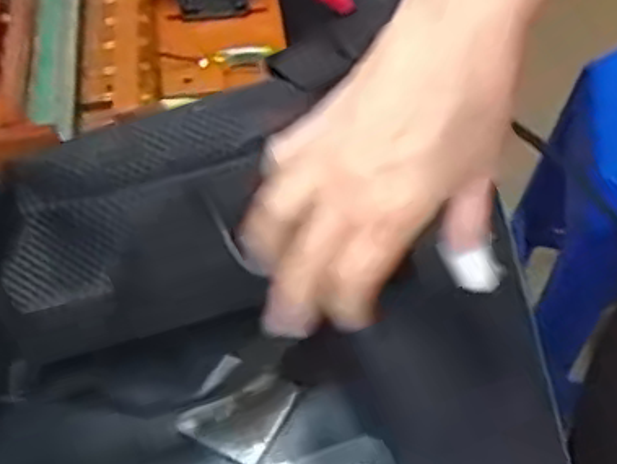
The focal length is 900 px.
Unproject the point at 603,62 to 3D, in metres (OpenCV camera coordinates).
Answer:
(0.306, -0.176, 0.919)

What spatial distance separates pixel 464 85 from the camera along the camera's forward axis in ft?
1.121

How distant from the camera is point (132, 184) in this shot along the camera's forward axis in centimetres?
47.3

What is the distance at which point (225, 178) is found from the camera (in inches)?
18.56

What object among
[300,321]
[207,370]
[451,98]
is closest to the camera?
[451,98]

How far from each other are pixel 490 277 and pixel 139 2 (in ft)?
1.155

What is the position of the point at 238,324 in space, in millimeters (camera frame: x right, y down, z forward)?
(-41, 54, 533)

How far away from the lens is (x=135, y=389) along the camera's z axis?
1.710 ft

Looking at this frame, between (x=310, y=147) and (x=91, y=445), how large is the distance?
0.728 ft

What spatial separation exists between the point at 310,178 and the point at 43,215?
16.7 cm

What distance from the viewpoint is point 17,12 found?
63.7 cm

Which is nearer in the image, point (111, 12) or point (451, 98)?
point (451, 98)

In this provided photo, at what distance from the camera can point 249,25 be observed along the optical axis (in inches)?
26.25

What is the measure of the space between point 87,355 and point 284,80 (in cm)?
19.0

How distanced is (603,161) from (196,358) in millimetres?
535

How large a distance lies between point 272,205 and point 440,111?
0.294 feet

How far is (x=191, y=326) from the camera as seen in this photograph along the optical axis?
526 mm

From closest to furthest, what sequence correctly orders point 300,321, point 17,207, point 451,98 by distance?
point 451,98 → point 300,321 → point 17,207

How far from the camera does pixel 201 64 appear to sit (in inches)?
24.48

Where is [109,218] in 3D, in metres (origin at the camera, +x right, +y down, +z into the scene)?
(-0.103, -0.007, 0.473)

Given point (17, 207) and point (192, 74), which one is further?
point (192, 74)

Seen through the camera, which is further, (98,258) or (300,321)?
(98,258)

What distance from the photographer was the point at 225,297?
51.2 centimetres
